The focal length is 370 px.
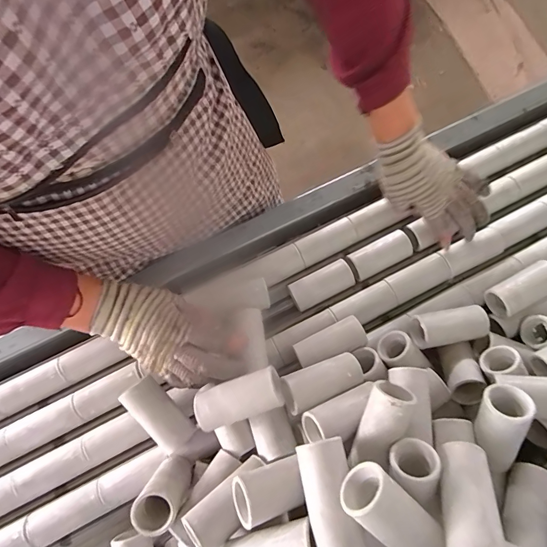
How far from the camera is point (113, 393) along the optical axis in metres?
0.453

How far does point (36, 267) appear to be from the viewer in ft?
1.124

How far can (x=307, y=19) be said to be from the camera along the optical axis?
1.467m

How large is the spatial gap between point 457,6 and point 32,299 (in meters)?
1.868

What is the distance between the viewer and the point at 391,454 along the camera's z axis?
0.305 m

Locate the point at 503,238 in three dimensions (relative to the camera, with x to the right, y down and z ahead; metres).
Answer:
(0.309, -0.047, 0.481)

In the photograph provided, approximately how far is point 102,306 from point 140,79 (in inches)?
9.42

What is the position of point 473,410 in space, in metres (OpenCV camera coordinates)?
(0.225, 0.154, 0.401)

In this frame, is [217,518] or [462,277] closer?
[217,518]

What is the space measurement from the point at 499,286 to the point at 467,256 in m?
0.061

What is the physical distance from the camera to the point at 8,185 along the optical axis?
0.664ft

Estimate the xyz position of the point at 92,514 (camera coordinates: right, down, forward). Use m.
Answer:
(-0.198, 0.265, 0.414)

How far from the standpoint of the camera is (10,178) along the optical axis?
0.199 meters

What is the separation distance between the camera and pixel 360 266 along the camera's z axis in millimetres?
486

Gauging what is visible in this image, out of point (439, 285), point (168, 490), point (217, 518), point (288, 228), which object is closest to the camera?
point (217, 518)

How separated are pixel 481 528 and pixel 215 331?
28.3 centimetres

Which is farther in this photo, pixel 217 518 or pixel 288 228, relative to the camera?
pixel 288 228

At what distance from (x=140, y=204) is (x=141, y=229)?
32 millimetres

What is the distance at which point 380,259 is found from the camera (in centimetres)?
49.1

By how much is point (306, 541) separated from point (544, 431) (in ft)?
0.861

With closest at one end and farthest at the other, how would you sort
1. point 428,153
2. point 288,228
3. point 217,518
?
point 217,518, point 428,153, point 288,228

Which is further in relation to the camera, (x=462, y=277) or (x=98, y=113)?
(x=462, y=277)

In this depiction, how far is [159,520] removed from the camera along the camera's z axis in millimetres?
346
